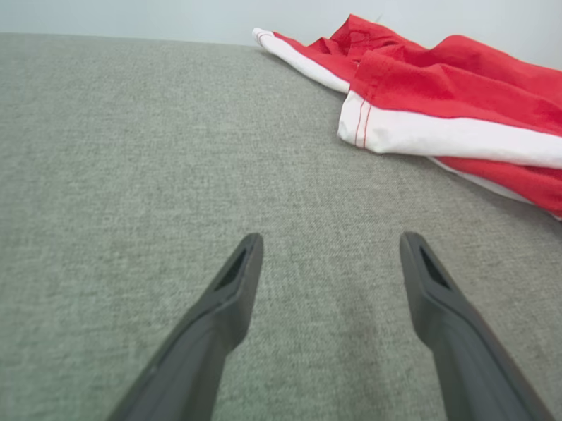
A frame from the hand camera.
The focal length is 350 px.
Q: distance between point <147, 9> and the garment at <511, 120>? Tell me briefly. Looks like 44.3 cm.
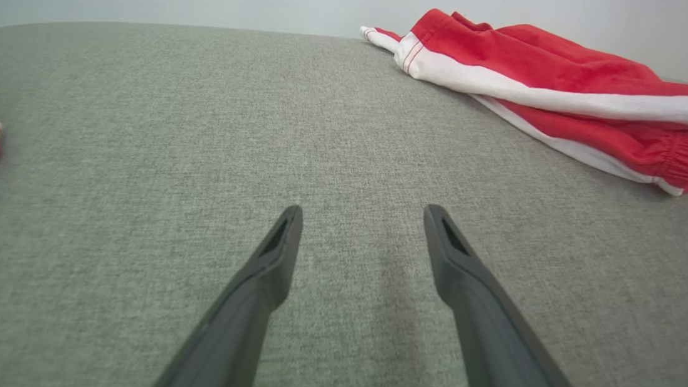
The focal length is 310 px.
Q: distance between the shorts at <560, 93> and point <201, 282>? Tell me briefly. Looks like 22.1 cm.
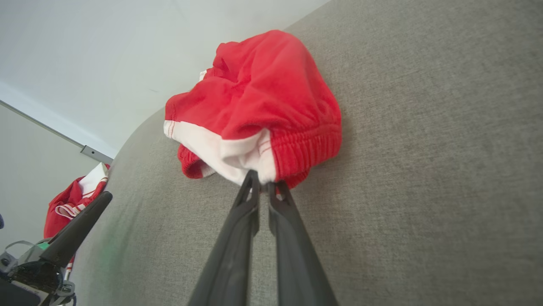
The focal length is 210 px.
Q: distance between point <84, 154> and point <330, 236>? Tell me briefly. Looks like 126.1 cm.
